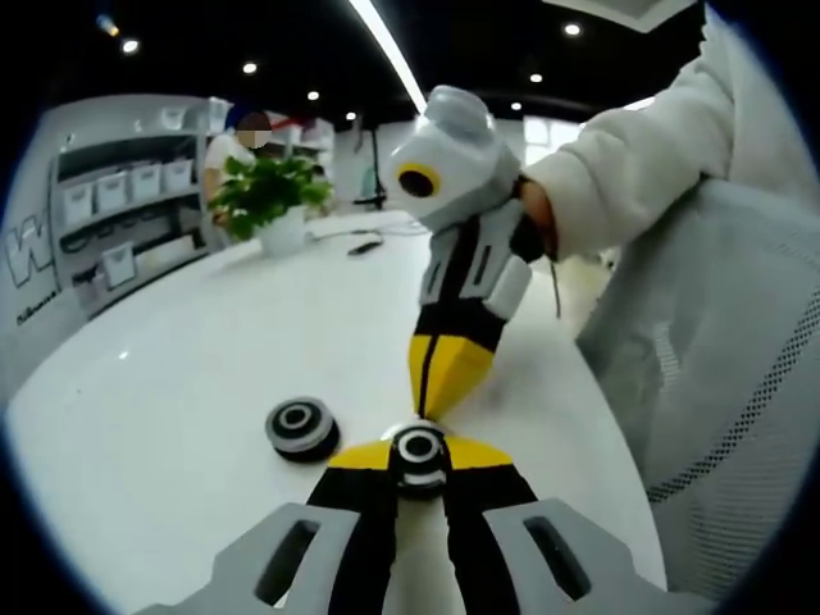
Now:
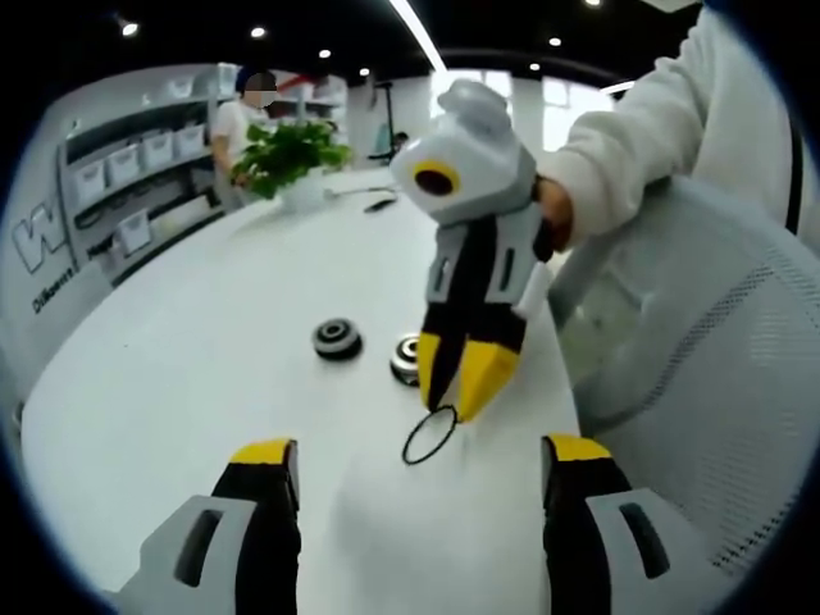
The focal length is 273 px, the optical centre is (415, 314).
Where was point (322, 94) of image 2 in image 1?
[309, 137]
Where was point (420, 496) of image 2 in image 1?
out of view
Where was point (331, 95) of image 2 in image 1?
[318, 139]
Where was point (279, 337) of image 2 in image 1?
[232, 414]
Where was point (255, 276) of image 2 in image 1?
[218, 326]
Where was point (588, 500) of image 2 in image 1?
on the gripper
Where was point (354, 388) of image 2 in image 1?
hidden
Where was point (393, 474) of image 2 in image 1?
out of view
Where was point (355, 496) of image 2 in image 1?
out of view
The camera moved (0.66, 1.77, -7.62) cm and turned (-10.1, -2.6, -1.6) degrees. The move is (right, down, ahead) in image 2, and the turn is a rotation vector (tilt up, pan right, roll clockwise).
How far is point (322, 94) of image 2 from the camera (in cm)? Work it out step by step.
In image 1: (309, 137)
Lens distortion: too large to triangulate
Estimated depth ~ 281.6 cm
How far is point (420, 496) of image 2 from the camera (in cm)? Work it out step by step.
In image 1: out of view, so can't triangulate
Estimated depth ~ 13.2 cm
